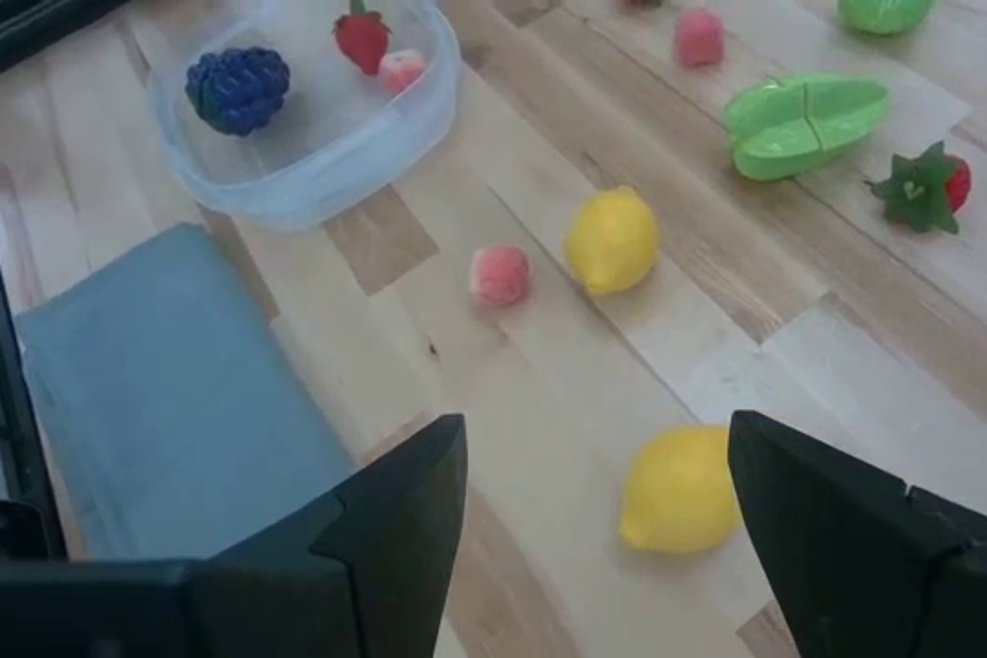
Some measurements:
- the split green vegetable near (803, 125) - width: 44 mm
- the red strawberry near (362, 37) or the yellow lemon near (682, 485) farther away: the red strawberry
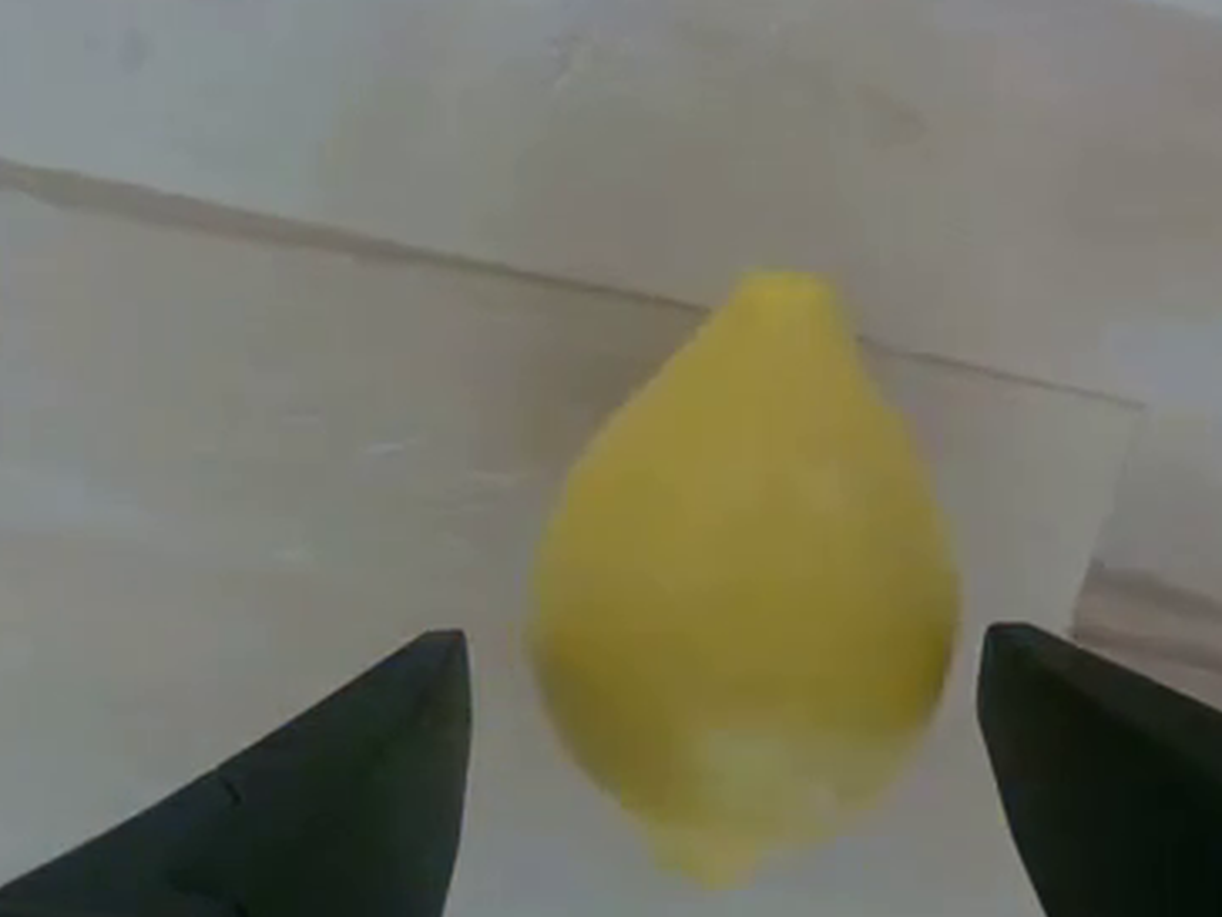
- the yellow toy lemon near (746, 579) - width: 41 mm
